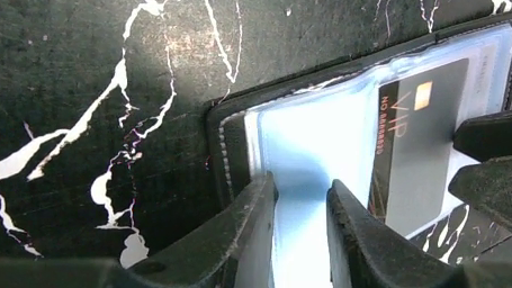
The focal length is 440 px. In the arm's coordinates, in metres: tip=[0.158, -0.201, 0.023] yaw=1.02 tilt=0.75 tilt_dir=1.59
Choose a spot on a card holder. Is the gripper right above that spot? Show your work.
Card holder: at (370, 122)
Spot straight below the gripper: (288, 179)
Gap right in the picture ~ 0.039 m
Gap up in the picture ~ 0.011 m
Picture right, in the arm's axes = (cos(yaw), sin(yaw)) = (cos(1.02), sin(1.02)) = (0.523, 0.852)
Picture up, in the arm's axes = (-sin(yaw), cos(yaw)) = (-0.852, 0.523)
Move = gap right * picture right + gap up * picture up = 0.039 * (0.523, 0.852) + 0.011 * (-0.852, 0.523) = (0.011, 0.039) m
Goal = tip + move = (0.158, -0.201) + (0.011, 0.039) = (0.169, -0.162) m
Distance to move = sqrt(0.011**2 + 0.039**2) = 0.041 m
Lined up (within 0.02 m)? 0.041 >= 0.02, so no
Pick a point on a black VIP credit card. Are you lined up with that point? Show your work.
Black VIP credit card: at (418, 105)
Spot straight below the gripper: (288, 179)
Gap right in the picture ~ 0.065 m
Gap up in the picture ~ 0.011 m
Picture right, in the arm's axes = (cos(yaw), sin(yaw)) = (cos(1.02), sin(1.02)) = (0.523, 0.852)
Picture up, in the arm's axes = (-sin(yaw), cos(yaw)) = (-0.852, 0.523)
Move = gap right * picture right + gap up * picture up = 0.065 * (0.523, 0.852) + 0.011 * (-0.852, 0.523) = (0.025, 0.061) m
Goal = tip + move = (0.158, -0.201) + (0.025, 0.061) = (0.183, -0.140) m
Distance to move = sqrt(0.025**2 + 0.061**2) = 0.066 m
Lined up (within 0.02 m)? 0.066 >= 0.02, so no
